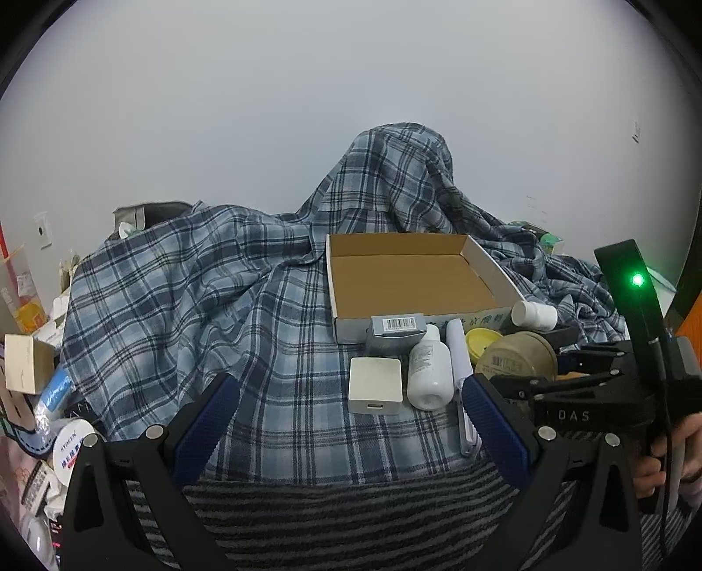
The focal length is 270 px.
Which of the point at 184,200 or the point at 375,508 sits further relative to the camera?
the point at 184,200

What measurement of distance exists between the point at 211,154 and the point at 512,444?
1.862 ft

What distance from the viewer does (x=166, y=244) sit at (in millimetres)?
301

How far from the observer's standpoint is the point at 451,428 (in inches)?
7.79

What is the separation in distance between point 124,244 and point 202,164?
0.803 ft

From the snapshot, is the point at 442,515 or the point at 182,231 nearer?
the point at 442,515

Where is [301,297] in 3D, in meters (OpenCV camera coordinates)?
(-0.061, 0.001, 0.335)

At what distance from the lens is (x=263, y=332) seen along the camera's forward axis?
0.26m

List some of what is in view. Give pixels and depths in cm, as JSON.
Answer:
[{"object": "open cardboard tray", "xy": [413, 282], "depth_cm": 38.3}, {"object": "white bottle", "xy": [428, 374], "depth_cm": 20.4}, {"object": "round tan jar", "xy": [518, 356], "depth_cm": 18.5}, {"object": "striped fabric", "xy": [352, 519], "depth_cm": 11.5}, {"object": "grey barcode box", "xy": [395, 334], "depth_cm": 22.1}, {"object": "white charger cube", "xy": [376, 385], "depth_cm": 21.6}]

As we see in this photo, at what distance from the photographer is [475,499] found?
12.5cm

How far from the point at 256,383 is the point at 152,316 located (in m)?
0.15

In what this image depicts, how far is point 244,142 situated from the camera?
418 millimetres

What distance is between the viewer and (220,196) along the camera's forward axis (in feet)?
1.52

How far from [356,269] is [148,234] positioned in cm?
31.1

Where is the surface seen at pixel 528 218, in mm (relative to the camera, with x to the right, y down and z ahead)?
(490, -217, 606)

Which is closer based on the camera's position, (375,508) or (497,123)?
(375,508)

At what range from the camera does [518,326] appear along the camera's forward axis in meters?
0.26

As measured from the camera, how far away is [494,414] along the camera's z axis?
0.08 metres
